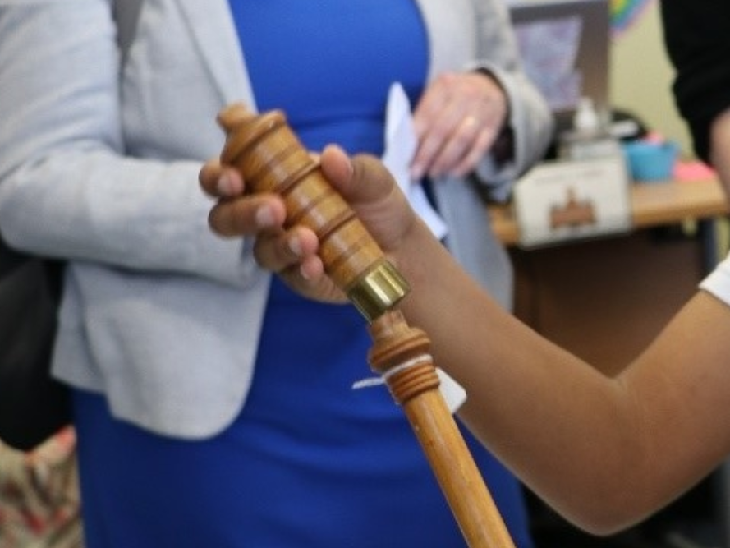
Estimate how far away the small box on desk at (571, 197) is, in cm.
293.6
